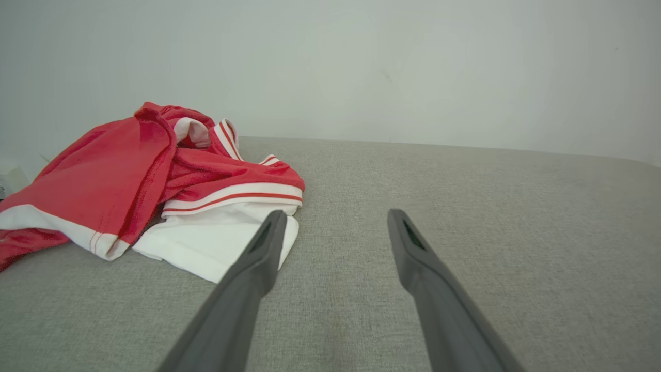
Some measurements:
Is pixel (568, 172) nearer the camera than pixel (353, 94), or is it the reverse?
pixel (568, 172)
Which has the larger depth value, pixel (305, 142) or pixel (581, 50)?
pixel (581, 50)
distance from camera to pixel (437, 86) (centimetres)? Number only.
58.8
How far from the camera would you say pixel (438, 124) is (centimetres)? Number only.
64.1
How far away from the viewer does pixel (423, 96) sit (centimetres)? Number only.
60.0
